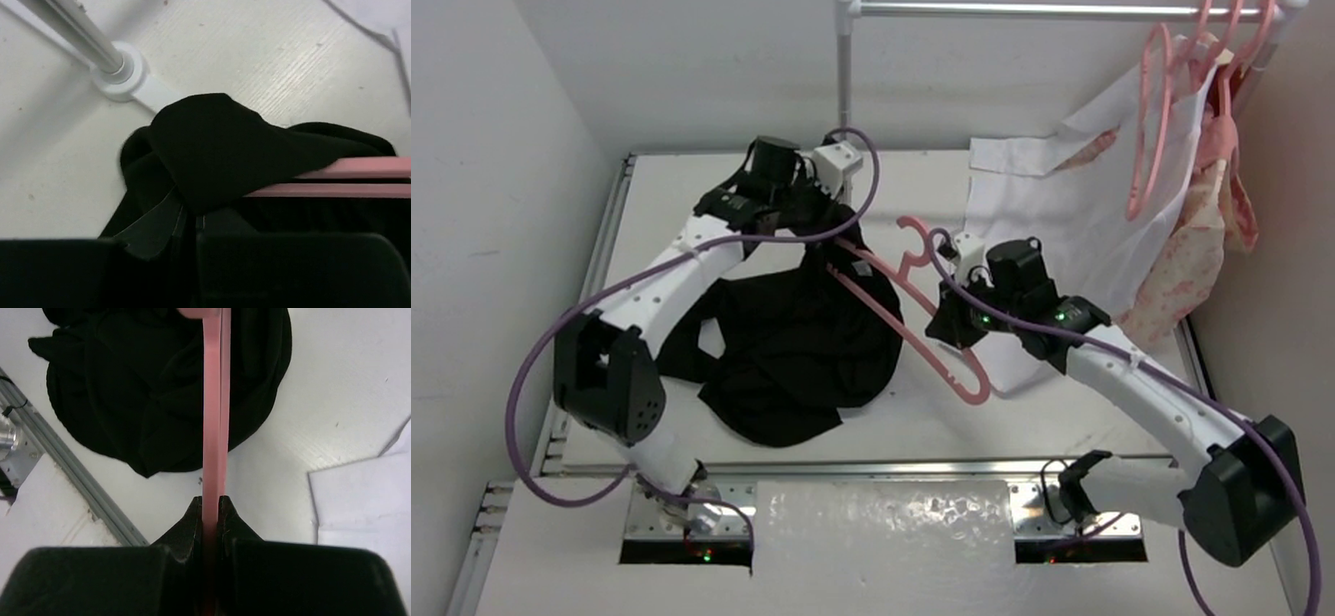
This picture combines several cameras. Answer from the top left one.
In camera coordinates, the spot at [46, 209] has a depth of 36.2 cm.
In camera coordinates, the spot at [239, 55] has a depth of 35.2 cm.
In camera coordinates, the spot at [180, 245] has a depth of 7.6 cm.
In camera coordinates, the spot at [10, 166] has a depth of 36.5 cm.
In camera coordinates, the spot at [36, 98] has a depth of 36.4 cm.
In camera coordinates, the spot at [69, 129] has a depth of 36.1 cm.
